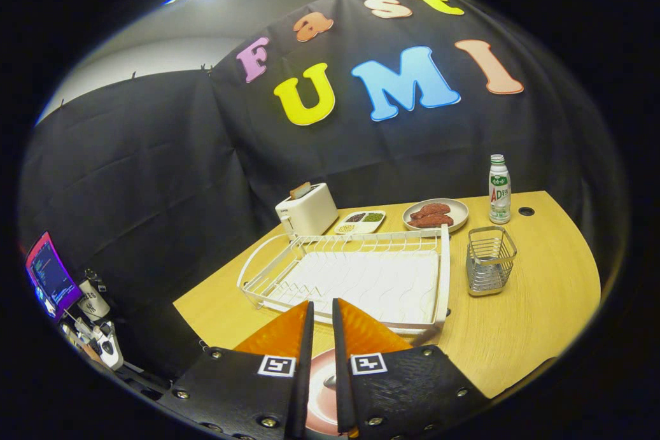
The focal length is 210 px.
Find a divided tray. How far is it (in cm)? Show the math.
Pixel: (360, 221)
Edges: (337, 224), (382, 221)
Apparent size = sqrt((382 - 337)**2 + (224 - 221)**2) = 45 px
Real size ~ 15.8 cm
Distance = focal length * real size / apparent size = 210 * 15.8 / 45 = 73.7 cm
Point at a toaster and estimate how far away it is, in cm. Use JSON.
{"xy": [306, 209], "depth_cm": 66.1}
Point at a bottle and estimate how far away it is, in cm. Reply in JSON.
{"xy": [499, 189], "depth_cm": 36.4}
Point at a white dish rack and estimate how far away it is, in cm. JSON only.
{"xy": [356, 277], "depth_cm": 42.5}
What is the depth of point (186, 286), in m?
0.821
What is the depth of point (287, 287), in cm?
46.4
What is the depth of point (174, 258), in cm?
78.9
